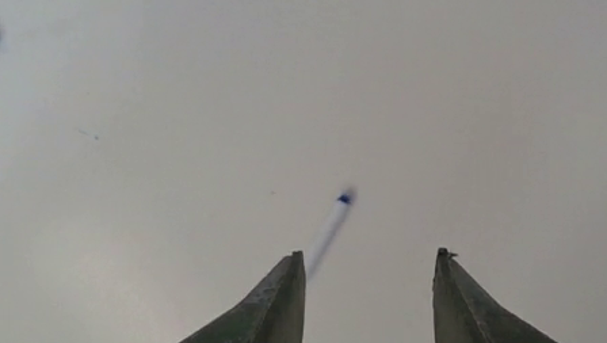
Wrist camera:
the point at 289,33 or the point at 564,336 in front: point at 564,336
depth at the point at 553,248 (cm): 39.7
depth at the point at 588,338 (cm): 38.6
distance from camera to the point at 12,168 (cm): 47.9
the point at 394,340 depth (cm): 41.2
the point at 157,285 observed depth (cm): 44.9
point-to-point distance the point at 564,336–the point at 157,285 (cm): 30.0
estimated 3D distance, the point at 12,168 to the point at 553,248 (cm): 41.2
